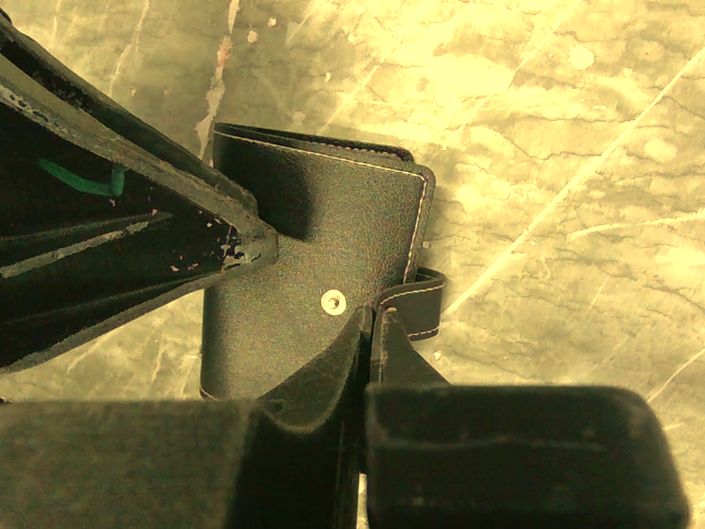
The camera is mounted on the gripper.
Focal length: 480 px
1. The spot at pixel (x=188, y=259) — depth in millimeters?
137 mm
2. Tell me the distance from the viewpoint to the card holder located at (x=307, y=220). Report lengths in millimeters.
165 mm
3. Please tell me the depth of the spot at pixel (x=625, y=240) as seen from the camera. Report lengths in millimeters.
156 mm
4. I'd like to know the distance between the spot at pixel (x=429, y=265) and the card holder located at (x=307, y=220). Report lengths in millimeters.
47 mm
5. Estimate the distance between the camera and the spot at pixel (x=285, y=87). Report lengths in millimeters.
173 mm
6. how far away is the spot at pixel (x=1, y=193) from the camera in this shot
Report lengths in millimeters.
107 mm
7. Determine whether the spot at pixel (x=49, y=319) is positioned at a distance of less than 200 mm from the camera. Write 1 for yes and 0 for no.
1
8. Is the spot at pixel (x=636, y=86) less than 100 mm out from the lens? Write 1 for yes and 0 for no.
0
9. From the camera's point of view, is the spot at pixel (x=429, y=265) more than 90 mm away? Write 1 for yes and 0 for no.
1
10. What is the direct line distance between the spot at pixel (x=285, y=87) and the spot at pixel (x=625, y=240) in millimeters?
131 mm
